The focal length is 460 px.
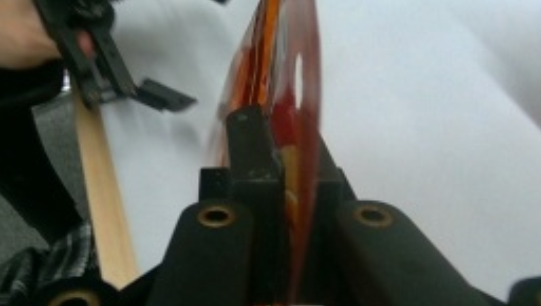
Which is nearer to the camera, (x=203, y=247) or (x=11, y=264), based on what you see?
(x=203, y=247)

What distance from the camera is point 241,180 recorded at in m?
0.08

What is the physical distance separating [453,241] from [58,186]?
16.86 inches

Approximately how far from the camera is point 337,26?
0.36 m

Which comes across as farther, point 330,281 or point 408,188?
point 408,188

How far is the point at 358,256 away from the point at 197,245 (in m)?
0.02

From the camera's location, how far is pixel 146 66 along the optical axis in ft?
1.26

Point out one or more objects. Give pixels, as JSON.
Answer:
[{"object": "bag", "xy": [288, 74]}]

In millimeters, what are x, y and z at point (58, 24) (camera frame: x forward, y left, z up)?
(273, 134, 81)

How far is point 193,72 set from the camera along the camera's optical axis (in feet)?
1.22

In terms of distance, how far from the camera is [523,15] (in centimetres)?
33.6

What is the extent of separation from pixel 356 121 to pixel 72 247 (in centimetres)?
30.8

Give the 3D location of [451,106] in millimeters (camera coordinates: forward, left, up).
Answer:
(314, -118, 31)

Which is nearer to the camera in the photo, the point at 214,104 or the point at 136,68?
the point at 214,104

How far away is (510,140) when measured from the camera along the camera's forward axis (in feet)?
0.97

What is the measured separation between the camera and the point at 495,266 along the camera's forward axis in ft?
0.87

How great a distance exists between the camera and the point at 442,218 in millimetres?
282
